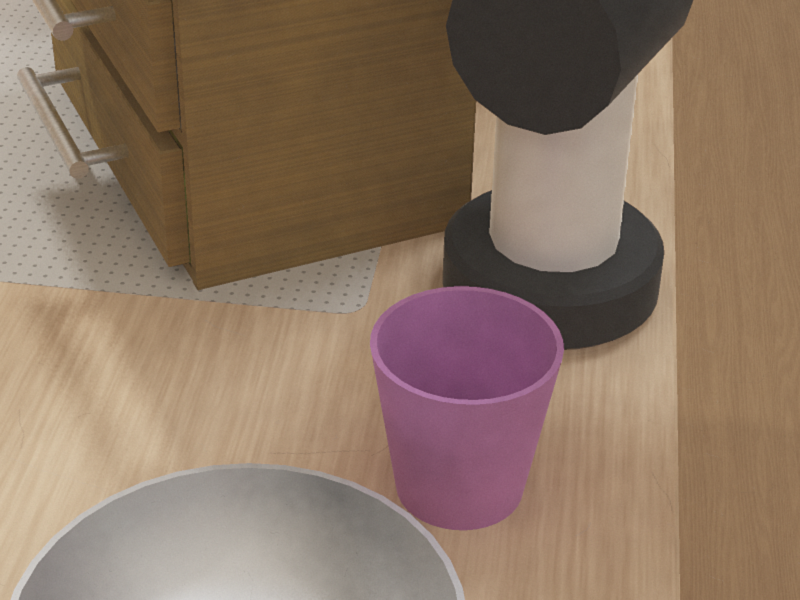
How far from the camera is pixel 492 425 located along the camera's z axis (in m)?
0.690

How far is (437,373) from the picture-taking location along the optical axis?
763 mm

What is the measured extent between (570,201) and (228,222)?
0.184 meters

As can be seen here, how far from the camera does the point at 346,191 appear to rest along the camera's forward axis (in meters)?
0.891

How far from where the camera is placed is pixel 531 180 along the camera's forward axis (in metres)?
0.818

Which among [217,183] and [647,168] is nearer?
[217,183]

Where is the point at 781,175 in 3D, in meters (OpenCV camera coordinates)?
(0.518, -0.169, 2.214)

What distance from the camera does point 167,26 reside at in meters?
0.805

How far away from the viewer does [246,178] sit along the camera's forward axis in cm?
85.9

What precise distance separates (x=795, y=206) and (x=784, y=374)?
366 mm

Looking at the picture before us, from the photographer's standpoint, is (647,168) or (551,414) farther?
(647,168)

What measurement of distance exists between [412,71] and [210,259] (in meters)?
0.148

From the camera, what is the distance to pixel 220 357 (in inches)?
33.03

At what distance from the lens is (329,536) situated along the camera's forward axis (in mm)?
700

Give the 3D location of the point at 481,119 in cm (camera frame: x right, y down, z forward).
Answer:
(5.2, -11.5, 104.3)

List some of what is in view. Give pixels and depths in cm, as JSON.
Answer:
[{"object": "cup", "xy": [458, 439], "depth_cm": 69.5}]

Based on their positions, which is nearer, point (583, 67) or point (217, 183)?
point (583, 67)

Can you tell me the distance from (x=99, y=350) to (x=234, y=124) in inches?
5.35
